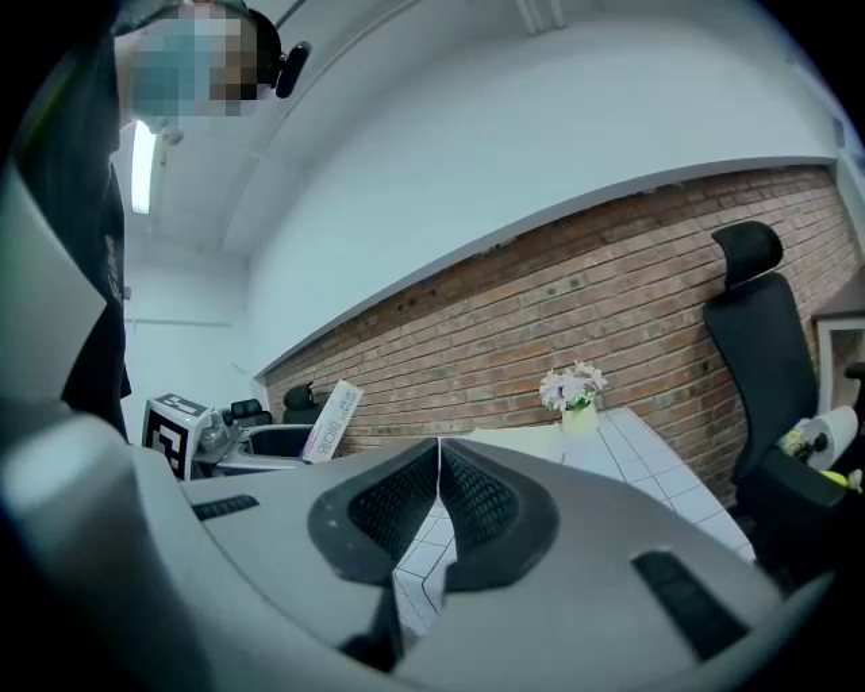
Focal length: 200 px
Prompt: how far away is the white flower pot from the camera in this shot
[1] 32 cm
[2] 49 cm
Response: [2]

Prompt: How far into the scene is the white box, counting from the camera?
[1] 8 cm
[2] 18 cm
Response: [2]

